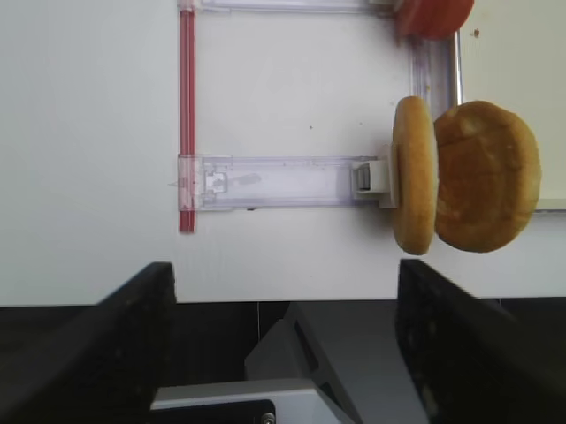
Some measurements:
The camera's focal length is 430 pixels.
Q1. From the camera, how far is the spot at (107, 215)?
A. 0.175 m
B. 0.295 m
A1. B

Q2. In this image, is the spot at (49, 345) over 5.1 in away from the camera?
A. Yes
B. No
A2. B

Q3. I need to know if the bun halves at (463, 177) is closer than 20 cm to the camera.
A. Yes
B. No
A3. B

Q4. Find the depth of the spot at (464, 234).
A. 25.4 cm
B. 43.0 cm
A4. A

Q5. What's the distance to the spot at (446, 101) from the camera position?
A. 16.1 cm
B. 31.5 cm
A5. B

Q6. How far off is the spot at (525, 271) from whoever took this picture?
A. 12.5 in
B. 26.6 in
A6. A

